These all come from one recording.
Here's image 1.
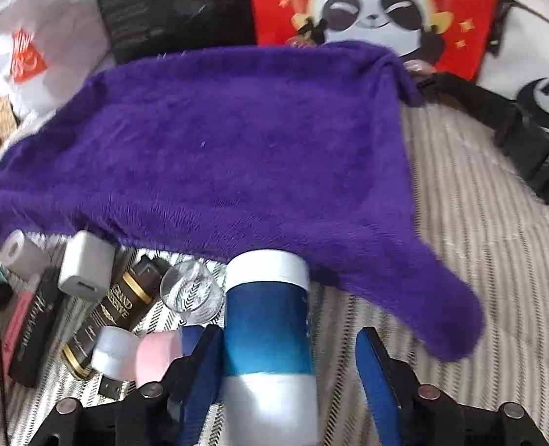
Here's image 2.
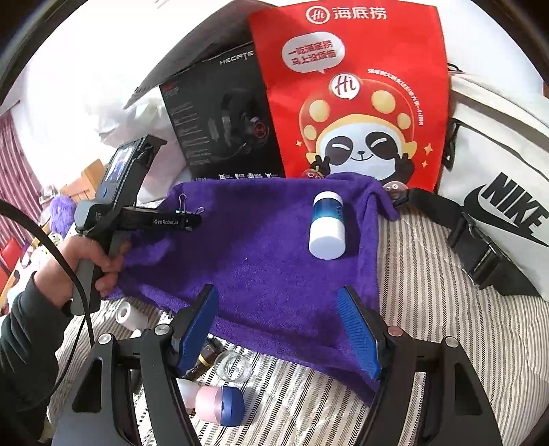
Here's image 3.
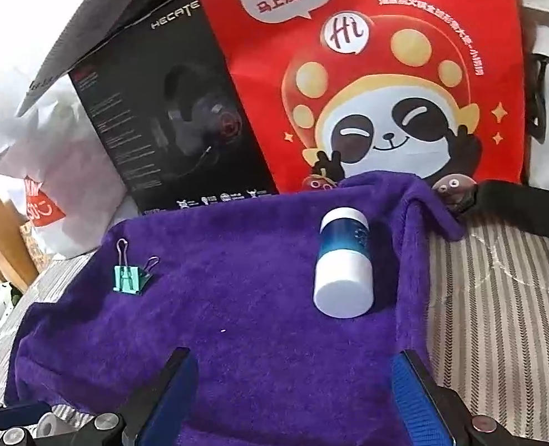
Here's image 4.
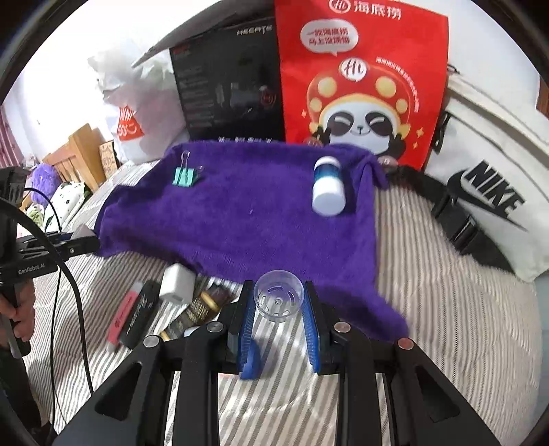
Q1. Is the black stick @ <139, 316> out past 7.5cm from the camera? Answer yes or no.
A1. Yes.

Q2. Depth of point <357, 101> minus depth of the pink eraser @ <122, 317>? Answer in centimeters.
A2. 6.7

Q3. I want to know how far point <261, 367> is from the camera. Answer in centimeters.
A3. 13.9

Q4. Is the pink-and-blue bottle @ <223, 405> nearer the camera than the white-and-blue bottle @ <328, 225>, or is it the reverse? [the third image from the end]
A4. pink-and-blue bottle

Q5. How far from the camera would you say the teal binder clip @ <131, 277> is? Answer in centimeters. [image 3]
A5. 31.1

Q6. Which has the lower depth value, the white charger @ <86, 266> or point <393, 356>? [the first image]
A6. point <393, 356>

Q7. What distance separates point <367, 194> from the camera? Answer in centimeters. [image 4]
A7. 21.2

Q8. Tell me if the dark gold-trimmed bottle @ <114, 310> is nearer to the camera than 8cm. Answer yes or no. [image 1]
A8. No.

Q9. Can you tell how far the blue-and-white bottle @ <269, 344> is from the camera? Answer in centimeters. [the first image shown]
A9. 9.5

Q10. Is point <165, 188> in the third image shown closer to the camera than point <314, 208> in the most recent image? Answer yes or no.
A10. No.

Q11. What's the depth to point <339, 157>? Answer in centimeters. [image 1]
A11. 19.2

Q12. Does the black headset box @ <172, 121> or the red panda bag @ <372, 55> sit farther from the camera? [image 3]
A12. black headset box

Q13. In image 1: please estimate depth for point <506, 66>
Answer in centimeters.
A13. 19.0

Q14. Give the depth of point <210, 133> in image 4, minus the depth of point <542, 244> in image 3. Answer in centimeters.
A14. 16.5

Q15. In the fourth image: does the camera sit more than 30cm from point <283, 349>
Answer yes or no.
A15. No.

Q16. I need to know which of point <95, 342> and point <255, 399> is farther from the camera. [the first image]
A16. point <95, 342>

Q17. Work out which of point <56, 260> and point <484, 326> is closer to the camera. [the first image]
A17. point <484, 326>

